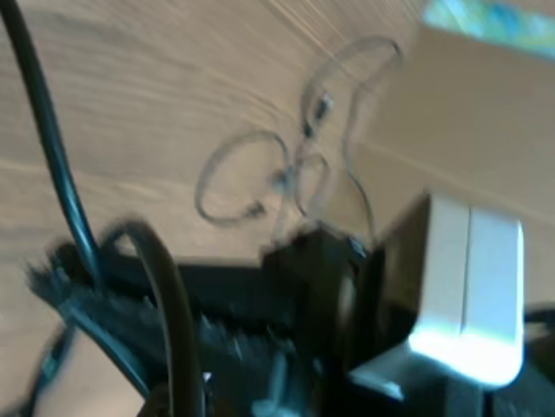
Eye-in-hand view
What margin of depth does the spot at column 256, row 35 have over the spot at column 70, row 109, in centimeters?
16 centimeters.
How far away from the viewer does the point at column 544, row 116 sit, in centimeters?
84 centimeters.
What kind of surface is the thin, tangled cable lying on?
It is lying on a surface with a light brown wood grain.
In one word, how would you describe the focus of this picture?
Blurry
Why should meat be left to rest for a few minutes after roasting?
Resting helps the meat hold on to its juices when it is cut.
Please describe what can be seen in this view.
A thin dark cable lies in loops on a wood-grain surface, with a flat tan area that looks like cardboard to the right. In the foreground are black parts with thick black cables and a shiny white or silver block. A bit of something blue-green shows at the top right corner.
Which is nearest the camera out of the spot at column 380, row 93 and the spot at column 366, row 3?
The spot at column 366, row 3.
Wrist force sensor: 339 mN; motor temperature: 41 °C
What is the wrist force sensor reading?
The wrist force sensor reads 339 mN.
